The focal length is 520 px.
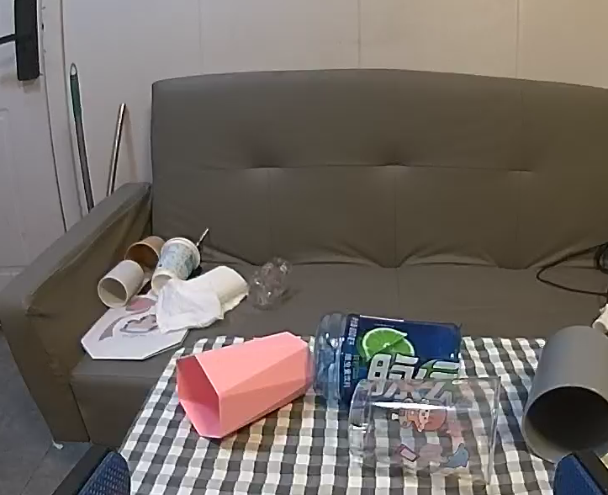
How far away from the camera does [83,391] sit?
2.739 feet

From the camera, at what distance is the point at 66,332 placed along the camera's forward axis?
0.88 metres

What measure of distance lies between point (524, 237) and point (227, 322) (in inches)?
27.86

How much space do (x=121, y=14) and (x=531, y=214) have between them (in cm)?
114.9

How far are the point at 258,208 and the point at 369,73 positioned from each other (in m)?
0.41

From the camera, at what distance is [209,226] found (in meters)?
1.23

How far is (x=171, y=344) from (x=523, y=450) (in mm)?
675

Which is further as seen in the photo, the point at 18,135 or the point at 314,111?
the point at 18,135

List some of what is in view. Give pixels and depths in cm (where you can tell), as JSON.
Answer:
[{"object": "blue soda bottle", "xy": [389, 366], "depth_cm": 36.3}, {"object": "grey sofa", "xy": [386, 210], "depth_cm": 117.6}, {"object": "pink faceted cup", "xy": [244, 381], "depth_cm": 35.3}, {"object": "grey cup", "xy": [576, 400]}]

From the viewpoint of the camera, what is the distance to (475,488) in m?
0.30

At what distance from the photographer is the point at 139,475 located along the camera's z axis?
0.33m

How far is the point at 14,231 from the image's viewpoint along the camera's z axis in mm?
1453

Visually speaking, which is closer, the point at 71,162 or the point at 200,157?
the point at 200,157

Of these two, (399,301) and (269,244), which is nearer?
(399,301)

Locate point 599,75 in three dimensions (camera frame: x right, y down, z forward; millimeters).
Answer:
(750, -470, 1137)

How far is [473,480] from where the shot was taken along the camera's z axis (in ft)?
1.01

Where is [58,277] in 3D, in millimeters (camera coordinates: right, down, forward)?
(-454, 45, 881)

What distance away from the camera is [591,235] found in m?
1.12
